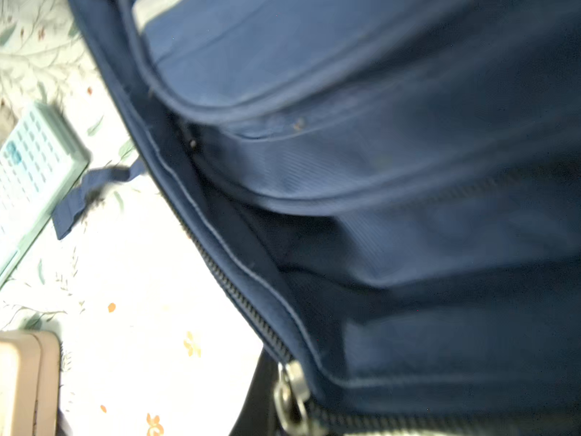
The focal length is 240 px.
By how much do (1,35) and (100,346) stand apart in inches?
13.34

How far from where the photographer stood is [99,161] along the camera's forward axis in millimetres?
206

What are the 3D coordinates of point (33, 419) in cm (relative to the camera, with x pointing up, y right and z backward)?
(-14.2, -19.3, -18.6)

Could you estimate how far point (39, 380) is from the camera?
0.622ft

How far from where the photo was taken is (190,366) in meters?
0.169

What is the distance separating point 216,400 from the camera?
0.161 metres

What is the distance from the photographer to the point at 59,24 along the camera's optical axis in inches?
9.18

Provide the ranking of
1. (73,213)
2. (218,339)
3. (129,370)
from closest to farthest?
(218,339), (129,370), (73,213)

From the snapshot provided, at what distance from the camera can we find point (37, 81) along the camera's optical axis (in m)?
0.238

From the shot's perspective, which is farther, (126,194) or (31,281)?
(31,281)

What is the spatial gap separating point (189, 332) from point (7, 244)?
0.192 m

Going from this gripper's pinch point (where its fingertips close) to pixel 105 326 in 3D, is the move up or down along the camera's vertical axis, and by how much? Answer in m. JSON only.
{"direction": "down", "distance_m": 0.032}

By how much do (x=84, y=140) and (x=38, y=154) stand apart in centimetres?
3.7

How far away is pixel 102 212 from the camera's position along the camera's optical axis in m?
0.202

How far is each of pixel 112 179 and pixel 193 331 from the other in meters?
0.129

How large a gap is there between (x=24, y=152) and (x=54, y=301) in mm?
126

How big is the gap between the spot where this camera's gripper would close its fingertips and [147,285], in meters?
0.137

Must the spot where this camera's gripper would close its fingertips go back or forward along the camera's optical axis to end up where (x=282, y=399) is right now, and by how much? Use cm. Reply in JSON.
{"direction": "back", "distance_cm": 2.5}

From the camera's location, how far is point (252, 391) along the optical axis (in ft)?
0.223

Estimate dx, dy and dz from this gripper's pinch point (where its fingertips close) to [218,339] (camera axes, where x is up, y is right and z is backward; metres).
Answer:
(-0.027, -0.046, -0.068)

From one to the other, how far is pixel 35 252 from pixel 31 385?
104 mm

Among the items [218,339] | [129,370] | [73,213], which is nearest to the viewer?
[218,339]

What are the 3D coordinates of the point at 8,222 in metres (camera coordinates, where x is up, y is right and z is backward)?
(-0.004, -0.249, -0.213)

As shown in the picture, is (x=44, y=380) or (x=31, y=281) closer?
(x=44, y=380)

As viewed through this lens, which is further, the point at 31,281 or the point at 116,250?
the point at 31,281

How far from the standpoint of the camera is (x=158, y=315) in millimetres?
179

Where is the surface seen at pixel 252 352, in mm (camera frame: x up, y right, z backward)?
(-79, -24, -156)
